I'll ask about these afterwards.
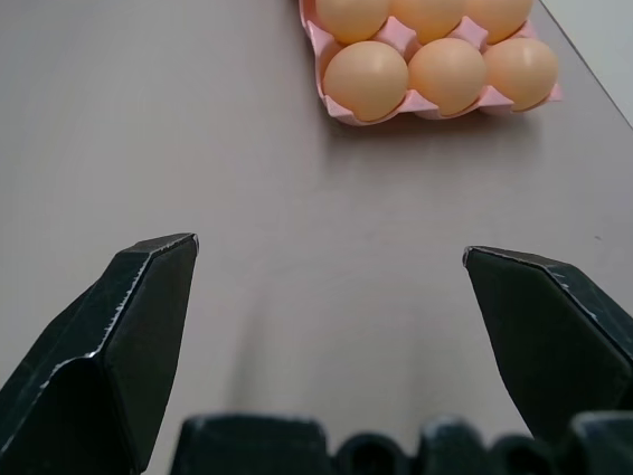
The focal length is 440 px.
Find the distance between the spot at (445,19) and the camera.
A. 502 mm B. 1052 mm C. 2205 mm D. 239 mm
D.
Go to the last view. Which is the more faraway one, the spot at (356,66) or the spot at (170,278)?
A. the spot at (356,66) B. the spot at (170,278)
A.
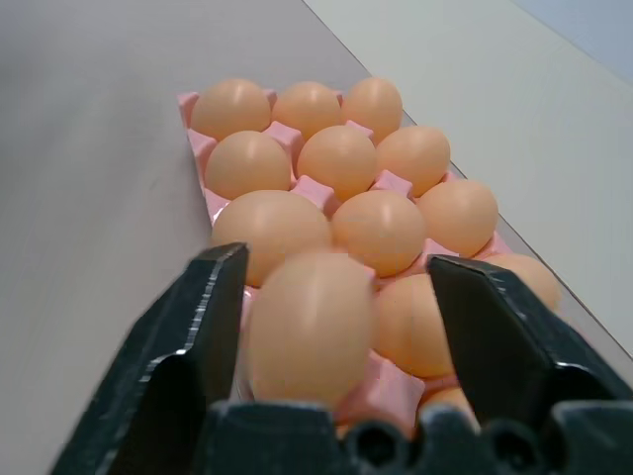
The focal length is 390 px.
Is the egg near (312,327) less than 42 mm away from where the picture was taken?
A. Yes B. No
B.
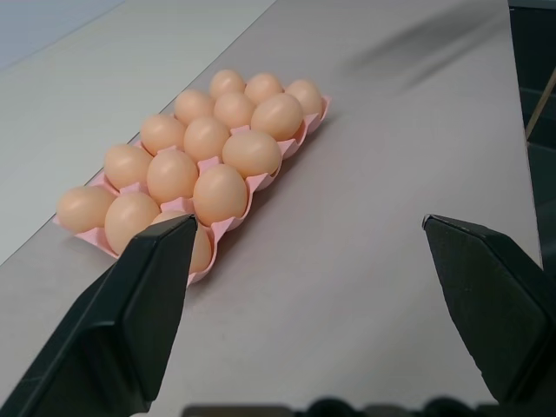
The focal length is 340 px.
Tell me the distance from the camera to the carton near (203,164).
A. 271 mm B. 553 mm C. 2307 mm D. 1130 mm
A.
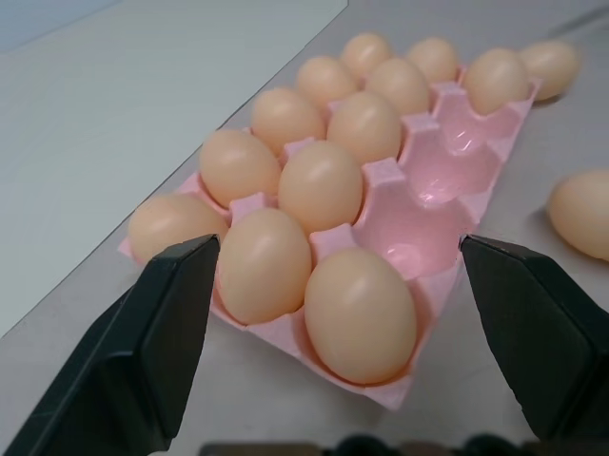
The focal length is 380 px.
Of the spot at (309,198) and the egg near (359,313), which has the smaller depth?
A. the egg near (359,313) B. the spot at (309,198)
A.
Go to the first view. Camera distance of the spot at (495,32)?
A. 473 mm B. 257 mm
B.
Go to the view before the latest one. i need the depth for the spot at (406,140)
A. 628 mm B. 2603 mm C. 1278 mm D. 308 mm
D.
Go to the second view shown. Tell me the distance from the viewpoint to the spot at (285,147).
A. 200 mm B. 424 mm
A.
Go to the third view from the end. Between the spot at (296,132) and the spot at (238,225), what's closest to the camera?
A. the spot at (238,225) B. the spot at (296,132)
A.
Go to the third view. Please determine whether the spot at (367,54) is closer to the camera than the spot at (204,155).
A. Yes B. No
B.
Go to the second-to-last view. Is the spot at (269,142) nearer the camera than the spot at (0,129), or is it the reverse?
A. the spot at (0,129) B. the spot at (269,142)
B.
